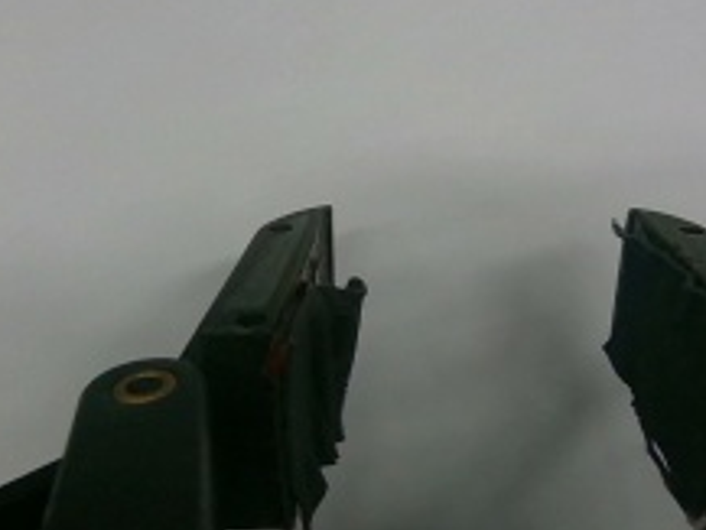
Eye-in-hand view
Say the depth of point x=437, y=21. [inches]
It's roughly 5.9 inches from the lens.
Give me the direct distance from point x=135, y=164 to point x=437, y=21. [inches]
~2.7 inches
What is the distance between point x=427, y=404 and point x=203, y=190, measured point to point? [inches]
About 2.4 inches, straight-line.
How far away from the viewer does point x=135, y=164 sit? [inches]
It's roughly 5.7 inches from the lens.
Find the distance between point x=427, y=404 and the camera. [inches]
That's 4.7 inches.
